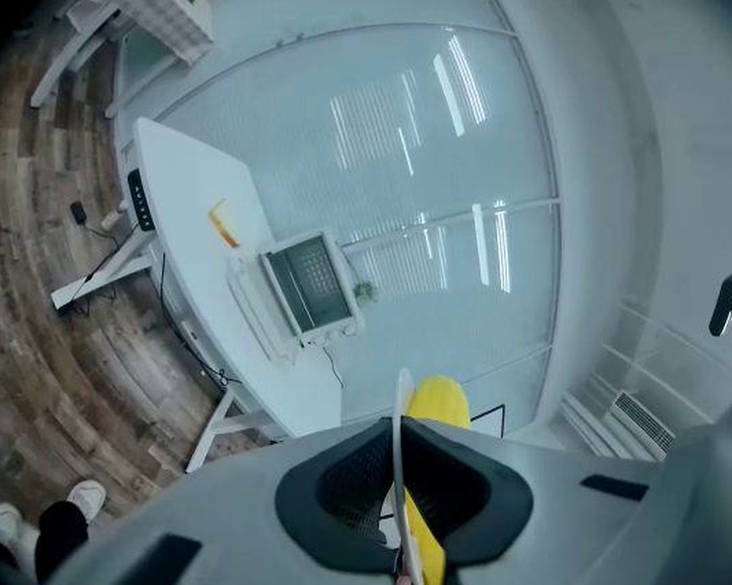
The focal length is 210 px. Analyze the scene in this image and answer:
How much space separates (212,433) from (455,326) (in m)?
1.461

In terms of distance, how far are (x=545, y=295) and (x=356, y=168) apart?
1.437 m

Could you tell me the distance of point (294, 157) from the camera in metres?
0.856

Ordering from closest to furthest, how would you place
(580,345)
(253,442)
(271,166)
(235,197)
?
(235,197) → (271,166) → (253,442) → (580,345)

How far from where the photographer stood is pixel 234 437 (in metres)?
0.963

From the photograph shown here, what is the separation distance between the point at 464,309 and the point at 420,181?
0.736 metres

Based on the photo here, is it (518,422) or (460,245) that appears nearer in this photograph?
(460,245)

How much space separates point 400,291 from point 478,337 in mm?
624

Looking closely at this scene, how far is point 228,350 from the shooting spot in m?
0.422

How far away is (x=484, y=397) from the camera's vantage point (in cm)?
137.3

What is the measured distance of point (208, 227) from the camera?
481 mm

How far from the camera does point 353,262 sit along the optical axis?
3.326ft

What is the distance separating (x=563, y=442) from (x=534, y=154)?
2.963 meters

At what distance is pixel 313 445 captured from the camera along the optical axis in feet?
0.222

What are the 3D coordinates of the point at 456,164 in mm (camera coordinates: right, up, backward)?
(429, 649, -899)

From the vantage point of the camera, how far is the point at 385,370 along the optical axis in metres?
1.204

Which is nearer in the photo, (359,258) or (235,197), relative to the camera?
(235,197)

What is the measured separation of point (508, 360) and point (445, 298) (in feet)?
2.598

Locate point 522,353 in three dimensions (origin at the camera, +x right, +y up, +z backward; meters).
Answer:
(1.187, -0.446, -1.274)

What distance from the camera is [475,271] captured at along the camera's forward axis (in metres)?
1.064

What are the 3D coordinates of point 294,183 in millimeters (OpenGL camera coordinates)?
(-328, 498, -890)

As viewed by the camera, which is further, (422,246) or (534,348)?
(534,348)

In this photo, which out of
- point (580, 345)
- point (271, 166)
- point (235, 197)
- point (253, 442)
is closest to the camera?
point (235, 197)
